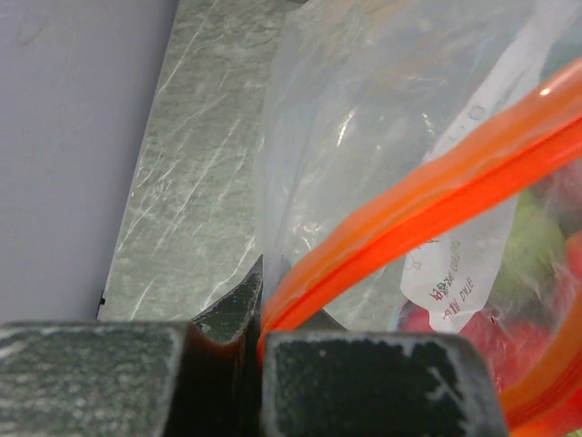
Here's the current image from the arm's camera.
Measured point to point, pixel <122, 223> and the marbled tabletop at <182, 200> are ten centimetres apart.
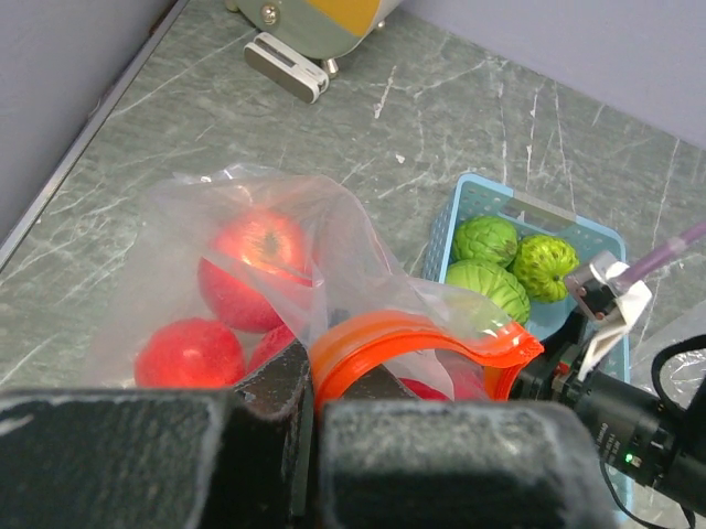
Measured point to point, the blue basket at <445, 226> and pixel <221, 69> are thirty-three centimetres apart.
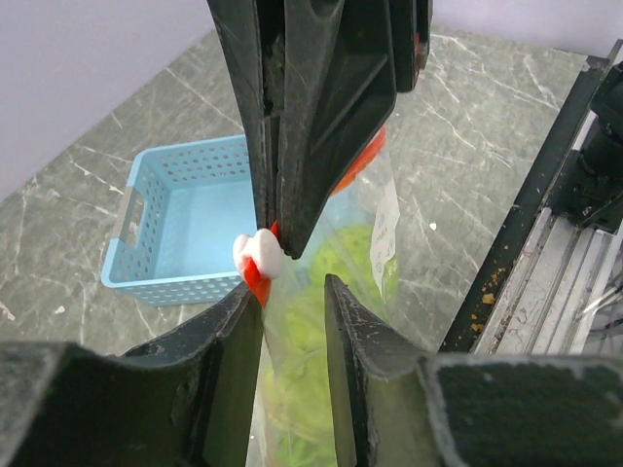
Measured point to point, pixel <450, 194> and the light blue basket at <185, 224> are thirty-seven centimetres apart.
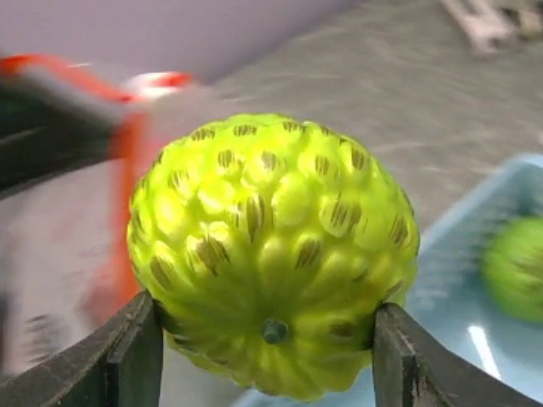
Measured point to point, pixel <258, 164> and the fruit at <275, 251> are two centimetres apart.
